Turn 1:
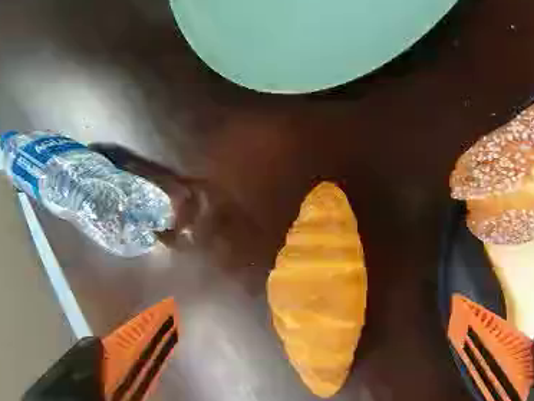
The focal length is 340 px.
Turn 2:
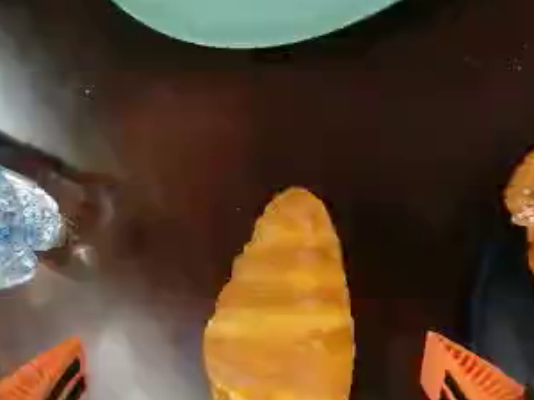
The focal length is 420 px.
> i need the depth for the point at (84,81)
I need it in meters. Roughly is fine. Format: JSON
{"estimate_m": 0.25}
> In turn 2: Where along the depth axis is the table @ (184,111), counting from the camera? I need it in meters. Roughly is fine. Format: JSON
{"estimate_m": 0.22}
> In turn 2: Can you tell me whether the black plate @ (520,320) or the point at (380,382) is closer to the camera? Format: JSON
{"estimate": "black plate @ (520,320)"}
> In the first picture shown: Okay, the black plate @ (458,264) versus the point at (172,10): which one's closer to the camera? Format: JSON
{"estimate": "black plate @ (458,264)"}
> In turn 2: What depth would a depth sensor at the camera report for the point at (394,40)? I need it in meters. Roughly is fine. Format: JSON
{"estimate_m": 0.19}
